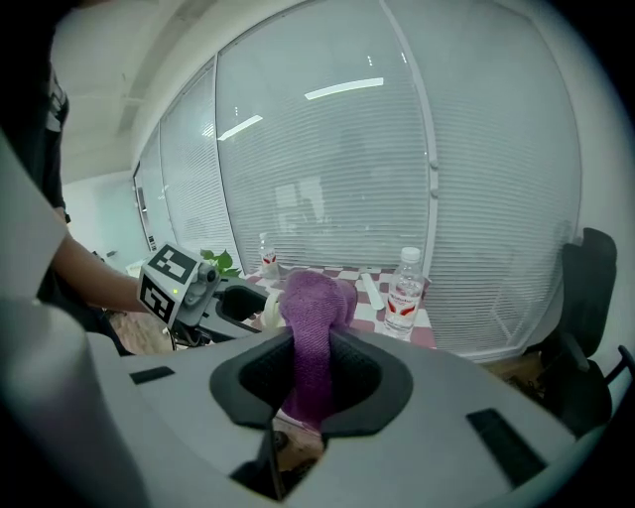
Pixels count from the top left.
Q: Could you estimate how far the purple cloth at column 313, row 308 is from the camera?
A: 10 centimeters
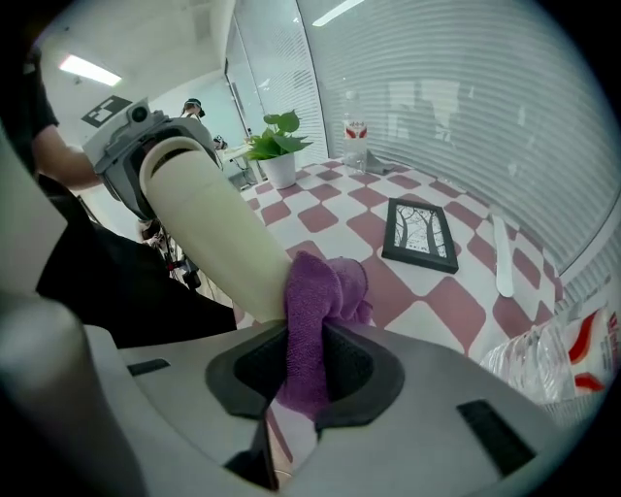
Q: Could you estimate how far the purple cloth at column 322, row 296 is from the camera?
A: 10 centimeters
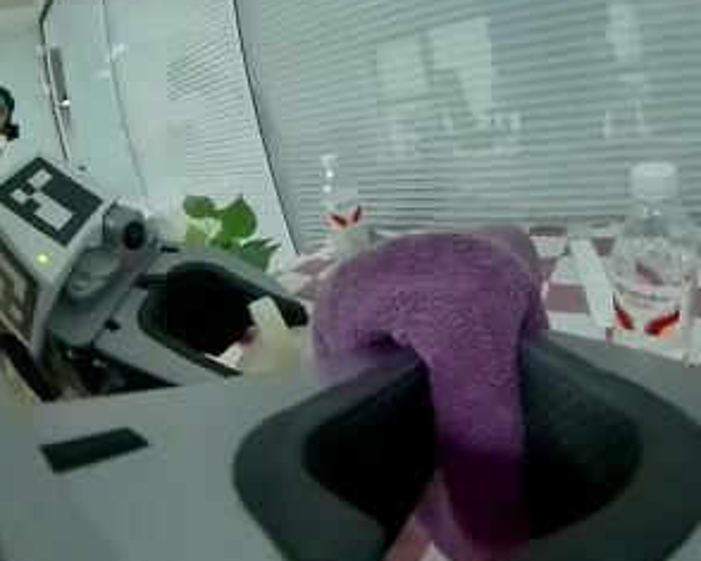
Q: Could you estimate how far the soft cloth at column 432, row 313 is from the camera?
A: 10 centimeters
